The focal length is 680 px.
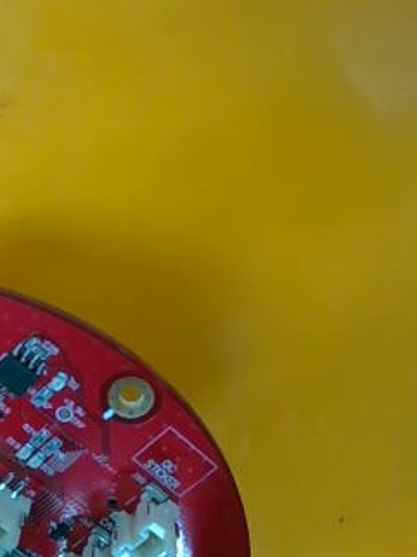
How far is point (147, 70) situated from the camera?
0.10 meters

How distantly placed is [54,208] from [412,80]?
5.7 centimetres

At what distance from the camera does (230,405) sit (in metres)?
0.13

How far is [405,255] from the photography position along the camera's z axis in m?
0.12

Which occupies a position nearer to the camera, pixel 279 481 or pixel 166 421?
pixel 166 421

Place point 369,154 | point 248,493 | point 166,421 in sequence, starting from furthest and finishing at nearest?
point 248,493
point 369,154
point 166,421

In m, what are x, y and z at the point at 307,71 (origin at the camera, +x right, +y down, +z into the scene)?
(0.014, -0.030, 0.103)

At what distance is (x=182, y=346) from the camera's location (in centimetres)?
11.9

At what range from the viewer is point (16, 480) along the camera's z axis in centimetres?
9.1

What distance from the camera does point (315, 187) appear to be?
0.365 ft

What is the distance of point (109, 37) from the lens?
9.5cm

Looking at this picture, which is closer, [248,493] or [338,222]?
[338,222]

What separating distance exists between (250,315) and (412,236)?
3.0 cm

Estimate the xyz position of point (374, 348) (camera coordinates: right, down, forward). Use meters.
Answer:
(0.030, 0.013, 0.127)

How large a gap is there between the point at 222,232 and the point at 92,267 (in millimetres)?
22

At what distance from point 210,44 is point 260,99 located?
0.036 feet

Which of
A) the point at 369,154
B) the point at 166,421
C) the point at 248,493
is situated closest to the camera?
the point at 166,421

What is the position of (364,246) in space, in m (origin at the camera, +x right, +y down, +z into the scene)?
(0.026, -0.005, 0.118)

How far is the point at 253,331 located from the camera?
0.394 ft

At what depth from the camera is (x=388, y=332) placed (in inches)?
4.96

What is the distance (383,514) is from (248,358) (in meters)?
0.05
